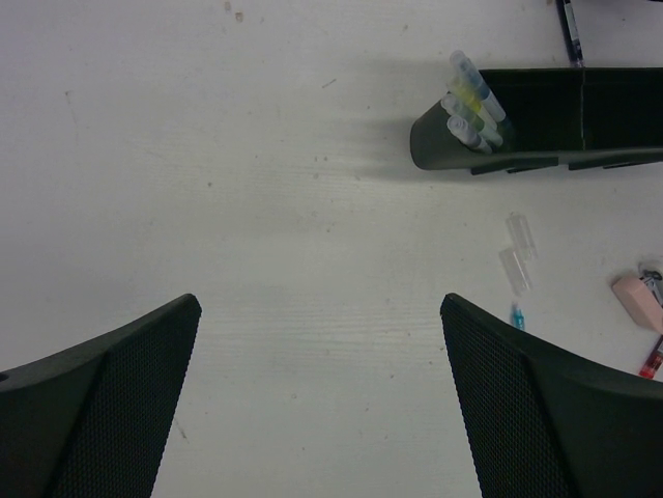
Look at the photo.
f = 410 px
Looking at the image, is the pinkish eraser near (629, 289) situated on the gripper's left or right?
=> right
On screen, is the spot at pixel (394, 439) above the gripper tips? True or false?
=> False.
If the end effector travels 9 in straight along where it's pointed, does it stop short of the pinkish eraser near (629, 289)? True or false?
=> False.
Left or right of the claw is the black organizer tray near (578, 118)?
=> right
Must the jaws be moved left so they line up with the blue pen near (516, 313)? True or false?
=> False.
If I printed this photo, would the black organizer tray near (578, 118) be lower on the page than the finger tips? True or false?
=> False.
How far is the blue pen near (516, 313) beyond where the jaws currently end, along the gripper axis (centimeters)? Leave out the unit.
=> 11.8
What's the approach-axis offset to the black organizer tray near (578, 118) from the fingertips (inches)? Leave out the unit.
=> 6.0
